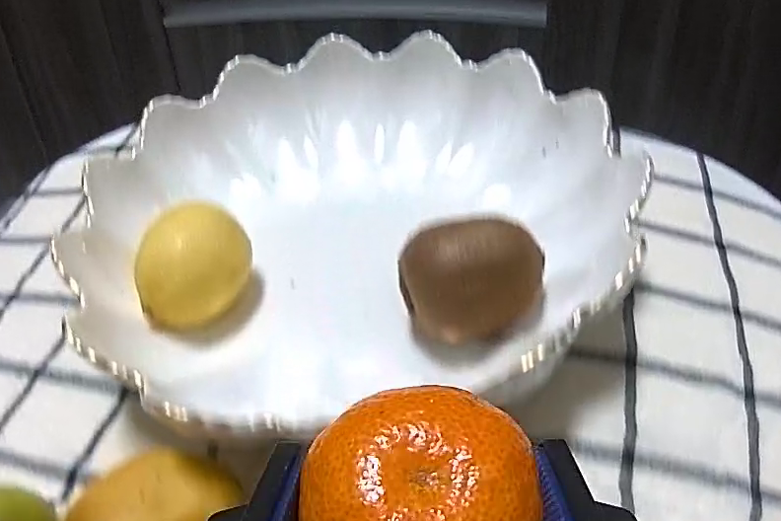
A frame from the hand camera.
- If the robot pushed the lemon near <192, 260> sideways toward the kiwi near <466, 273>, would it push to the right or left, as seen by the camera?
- right
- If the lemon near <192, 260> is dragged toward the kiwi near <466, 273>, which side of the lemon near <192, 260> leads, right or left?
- right
